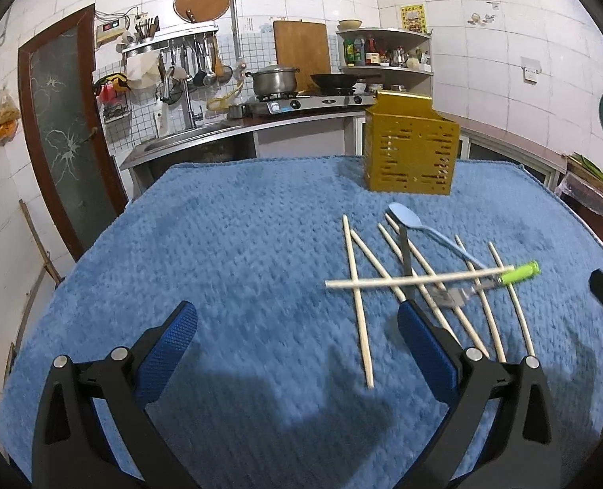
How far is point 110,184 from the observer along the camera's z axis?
121.7 cm

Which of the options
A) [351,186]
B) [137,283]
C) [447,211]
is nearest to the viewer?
[137,283]

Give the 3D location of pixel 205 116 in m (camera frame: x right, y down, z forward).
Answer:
(-0.592, -0.789, 1.286)

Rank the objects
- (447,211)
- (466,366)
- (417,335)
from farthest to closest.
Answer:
(447,211) → (417,335) → (466,366)

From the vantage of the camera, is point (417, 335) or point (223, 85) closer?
point (417, 335)

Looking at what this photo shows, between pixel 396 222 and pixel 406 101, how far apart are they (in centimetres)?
23.3

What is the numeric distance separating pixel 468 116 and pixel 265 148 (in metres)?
1.498

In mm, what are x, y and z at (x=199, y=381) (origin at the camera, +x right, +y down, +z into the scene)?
(-78, 107, 156)

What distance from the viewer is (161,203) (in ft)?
1.320

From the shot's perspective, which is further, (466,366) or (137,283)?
(137,283)

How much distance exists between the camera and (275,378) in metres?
0.161

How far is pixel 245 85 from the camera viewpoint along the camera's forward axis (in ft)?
4.352

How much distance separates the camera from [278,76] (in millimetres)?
1065

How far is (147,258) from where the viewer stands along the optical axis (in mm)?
277

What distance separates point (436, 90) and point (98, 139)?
7.995ft

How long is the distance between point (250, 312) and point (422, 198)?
31.8cm

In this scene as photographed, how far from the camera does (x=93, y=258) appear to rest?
27.3 centimetres

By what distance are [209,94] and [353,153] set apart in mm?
978

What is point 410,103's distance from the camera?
0.350 m

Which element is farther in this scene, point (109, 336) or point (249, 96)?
point (249, 96)

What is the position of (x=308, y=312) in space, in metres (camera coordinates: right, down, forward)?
(0.006, 0.060, 0.209)

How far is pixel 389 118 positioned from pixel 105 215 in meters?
1.795

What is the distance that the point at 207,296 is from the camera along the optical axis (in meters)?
0.228
